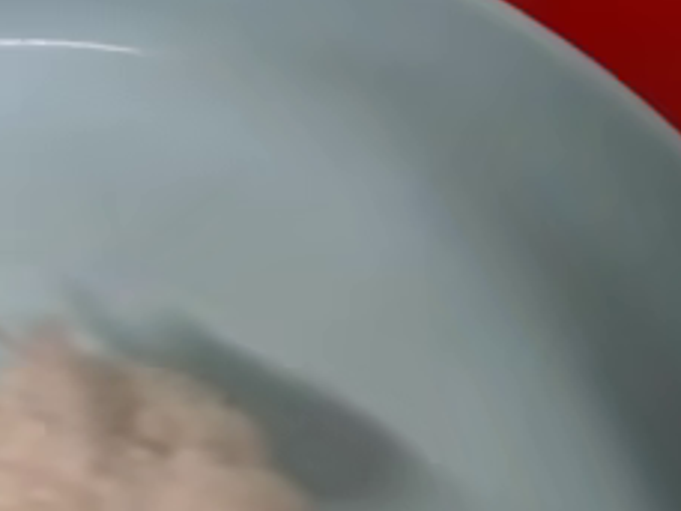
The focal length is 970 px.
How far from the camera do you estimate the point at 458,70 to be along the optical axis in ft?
0.321

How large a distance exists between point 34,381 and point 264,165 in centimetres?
3.4

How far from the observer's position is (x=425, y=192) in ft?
0.339

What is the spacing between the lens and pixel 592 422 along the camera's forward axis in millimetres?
104

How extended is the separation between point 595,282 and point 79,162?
0.056 metres

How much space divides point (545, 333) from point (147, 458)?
43mm

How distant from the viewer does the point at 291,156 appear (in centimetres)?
10.5

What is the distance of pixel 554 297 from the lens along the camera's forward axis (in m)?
0.103

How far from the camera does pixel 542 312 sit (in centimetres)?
10.4

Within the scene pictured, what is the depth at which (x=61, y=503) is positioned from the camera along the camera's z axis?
0.296 feet

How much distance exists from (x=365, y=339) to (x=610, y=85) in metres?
0.036

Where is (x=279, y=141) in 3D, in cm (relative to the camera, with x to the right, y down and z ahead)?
(-0.7, -1.2, 10.5)

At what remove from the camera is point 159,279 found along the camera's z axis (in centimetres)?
10.7

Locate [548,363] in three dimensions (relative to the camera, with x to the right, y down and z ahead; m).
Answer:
(0.022, 0.012, 0.105)

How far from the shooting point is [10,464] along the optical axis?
0.092 metres

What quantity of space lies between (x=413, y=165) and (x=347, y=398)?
0.086 feet

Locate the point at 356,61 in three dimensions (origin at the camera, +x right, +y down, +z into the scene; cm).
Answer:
(0.1, -1.9, 10.0)
